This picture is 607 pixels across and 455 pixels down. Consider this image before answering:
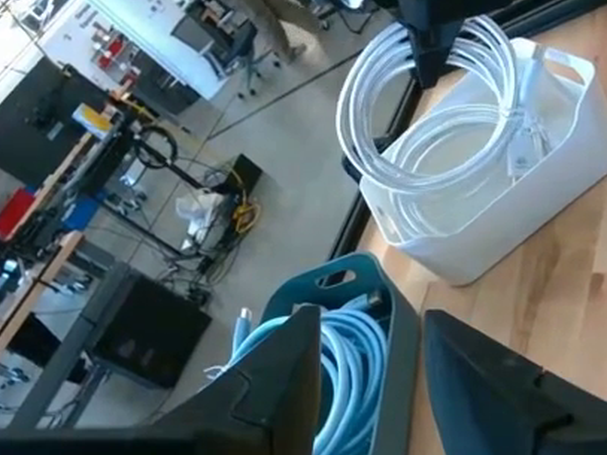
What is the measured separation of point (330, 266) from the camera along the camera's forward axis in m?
0.437

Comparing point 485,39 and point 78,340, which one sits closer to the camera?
point 485,39

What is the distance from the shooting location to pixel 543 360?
0.317 m

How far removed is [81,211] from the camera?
3.435 metres

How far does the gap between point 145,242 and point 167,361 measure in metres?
1.330

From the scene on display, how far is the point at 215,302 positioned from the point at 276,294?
2889 mm

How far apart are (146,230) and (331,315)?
3.736 m

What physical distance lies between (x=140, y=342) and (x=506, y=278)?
109.27 inches

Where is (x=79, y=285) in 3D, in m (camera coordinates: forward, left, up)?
(3.309, 1.506, -0.395)

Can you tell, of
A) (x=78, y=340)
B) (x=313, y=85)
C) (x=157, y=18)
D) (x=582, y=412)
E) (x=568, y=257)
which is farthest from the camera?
(x=157, y=18)

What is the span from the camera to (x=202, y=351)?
9.711 feet

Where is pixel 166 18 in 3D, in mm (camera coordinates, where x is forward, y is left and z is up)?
(5211, 1439, 2196)

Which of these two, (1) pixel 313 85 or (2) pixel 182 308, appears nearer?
(2) pixel 182 308

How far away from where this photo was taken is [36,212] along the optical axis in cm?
315.8

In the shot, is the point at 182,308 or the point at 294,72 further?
the point at 294,72

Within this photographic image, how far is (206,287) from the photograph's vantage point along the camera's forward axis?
3.538 metres

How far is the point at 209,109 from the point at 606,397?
18.274 feet

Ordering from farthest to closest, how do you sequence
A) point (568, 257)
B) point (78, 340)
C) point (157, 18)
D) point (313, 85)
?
point (157, 18)
point (313, 85)
point (78, 340)
point (568, 257)

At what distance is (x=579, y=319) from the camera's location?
314 mm

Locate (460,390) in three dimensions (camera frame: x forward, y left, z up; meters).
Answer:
(0.081, -0.027, -0.028)

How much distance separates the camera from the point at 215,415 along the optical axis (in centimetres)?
6.1

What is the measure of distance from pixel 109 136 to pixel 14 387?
1.665 meters

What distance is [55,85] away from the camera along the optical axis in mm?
3025
